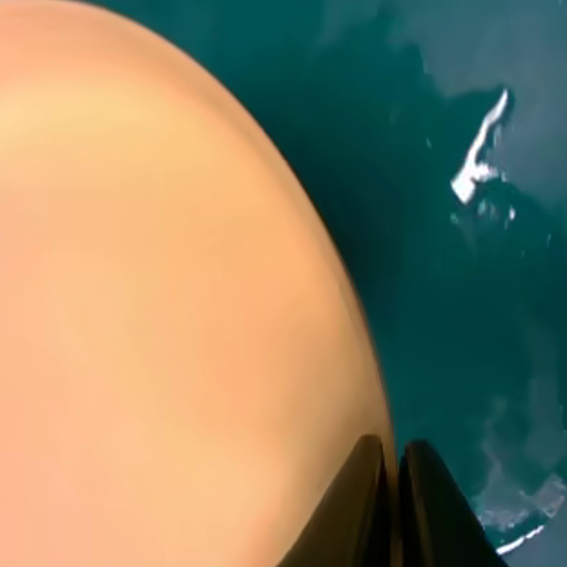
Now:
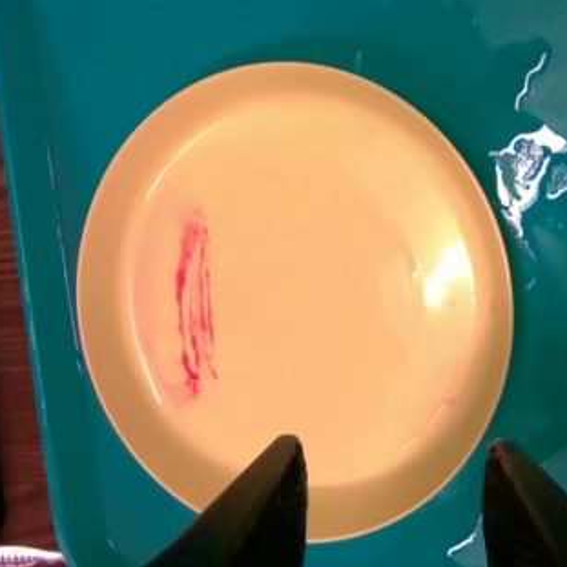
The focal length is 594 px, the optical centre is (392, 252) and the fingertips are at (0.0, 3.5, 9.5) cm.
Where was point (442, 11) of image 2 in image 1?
[385, 60]
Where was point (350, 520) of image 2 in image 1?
out of view
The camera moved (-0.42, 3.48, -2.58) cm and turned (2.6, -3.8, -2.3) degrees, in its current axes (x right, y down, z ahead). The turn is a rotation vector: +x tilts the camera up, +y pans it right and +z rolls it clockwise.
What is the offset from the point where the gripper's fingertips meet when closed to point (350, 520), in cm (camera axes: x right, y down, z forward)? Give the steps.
Match in image 1: out of view, so can't triangulate
Estimated depth ≈ 23.7 cm
Right of the camera = (x - centre x) * depth / focal length = (350 - 392) * 23.7 / 594 = -1.7 cm
Down from the camera = (y - centre y) * depth / focal length = (520 - 252) * 23.7 / 594 = 10.7 cm
From the fingertips = (right, down, depth) - fingertips = (-1.7, 10.7, 23.7) - (0.0, 3.5, 9.5) = (-1.7, 7.2, 14.2) cm
Between the fingers? no
